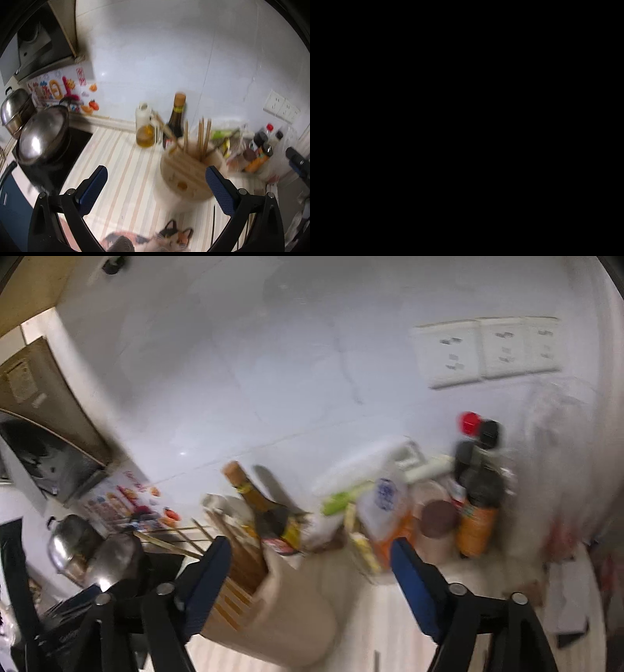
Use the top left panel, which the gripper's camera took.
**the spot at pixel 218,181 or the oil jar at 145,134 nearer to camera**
spot at pixel 218,181

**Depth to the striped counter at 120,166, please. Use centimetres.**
43.3

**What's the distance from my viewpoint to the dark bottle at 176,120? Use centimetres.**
38.1

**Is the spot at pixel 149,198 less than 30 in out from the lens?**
Yes.

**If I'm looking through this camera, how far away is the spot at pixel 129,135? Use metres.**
0.534

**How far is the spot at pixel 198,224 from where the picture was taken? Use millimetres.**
286

